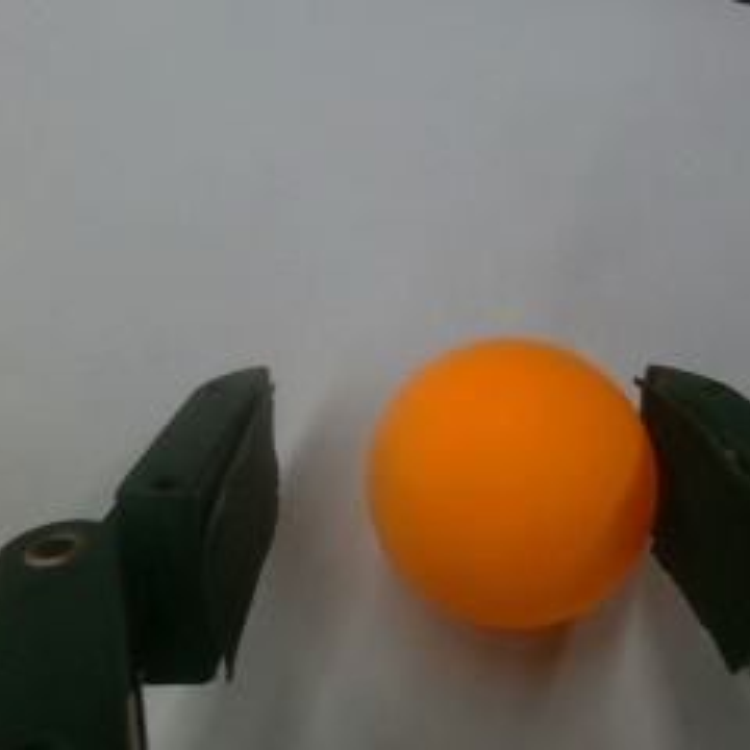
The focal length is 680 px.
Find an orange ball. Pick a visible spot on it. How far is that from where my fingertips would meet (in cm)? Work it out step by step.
Where the fingertips would meet: pixel (445, 420), depth ≈ 11.4 cm
Orange ball: pixel (514, 479), depth ≈ 8.0 cm
Ahead = object depth − fingertip depth = 8.0 − 11.4 = -3.4 cm
Right of the fingertips ≈ 0.5 cm
Down from the fingertips ≈ 0.5 cm
Straight-line distance = √(ahead² + right² + down²) = √((-3.4)² + 0.5² + 0.5²) = 3.5 cm
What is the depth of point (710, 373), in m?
0.136
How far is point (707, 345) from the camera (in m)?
0.140
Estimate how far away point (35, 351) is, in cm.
13.2
